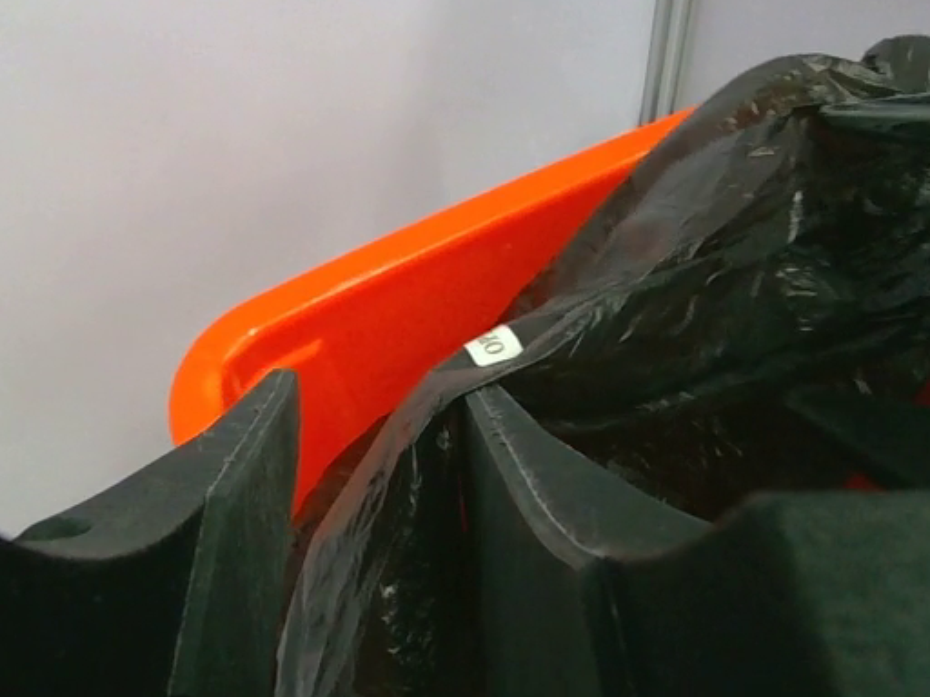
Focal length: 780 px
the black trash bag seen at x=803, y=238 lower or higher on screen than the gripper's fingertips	Higher.
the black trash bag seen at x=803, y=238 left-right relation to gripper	Right.
